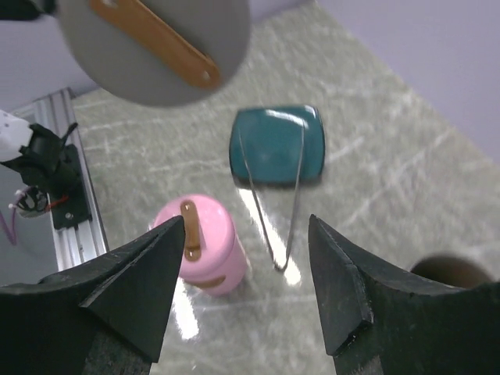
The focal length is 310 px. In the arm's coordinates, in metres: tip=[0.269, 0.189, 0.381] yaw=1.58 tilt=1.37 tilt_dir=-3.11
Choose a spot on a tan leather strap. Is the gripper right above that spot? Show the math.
Tan leather strap: at (130, 16)
Spot straight below the gripper: (281, 312)
Error right in the image ≈ -0.052 m
Error up in the image ≈ 0.092 m
Image right, in the arm's axes = (cos(yaw), sin(yaw)) = (cos(1.58), sin(1.58)) = (-0.009, 1.000)
Image up, in the arm's axes = (-sin(yaw), cos(yaw)) = (-1.000, -0.009)
Move = error right × image right + error up × image up = -0.052 × (-0.009, 1.000) + 0.092 × (-1.000, -0.009) = (-0.092, -0.053) m
Goal = tip + move = (0.269, 0.189) + (-0.092, -0.053) = (0.177, 0.136) m
Distance to move = √((-0.092)² + (-0.053)²) = 0.106 m
Lined up (within 0.02 m)? 0.106 ≥ 0.02, so no
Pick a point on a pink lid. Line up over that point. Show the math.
Pink lid: at (216, 223)
Spot straight below the gripper: (281, 312)
Error right in the image ≈ -0.072 m
Error up in the image ≈ 0.089 m
Image right, in the arm's axes = (cos(yaw), sin(yaw)) = (cos(1.58), sin(1.58)) = (-0.009, 1.000)
Image up, in the arm's axes = (-sin(yaw), cos(yaw)) = (-1.000, -0.009)
Move = error right × image right + error up × image up = -0.072 × (-0.009, 1.000) + 0.089 × (-1.000, -0.009) = (-0.088, -0.073) m
Goal = tip + move = (0.269, 0.189) + (-0.088, -0.073) = (0.181, 0.116) m
Distance to move = √((-0.088)² + (-0.073)²) = 0.114 m
Lined up before the move (within 0.02 m)? 0.114 ≥ 0.02, so no
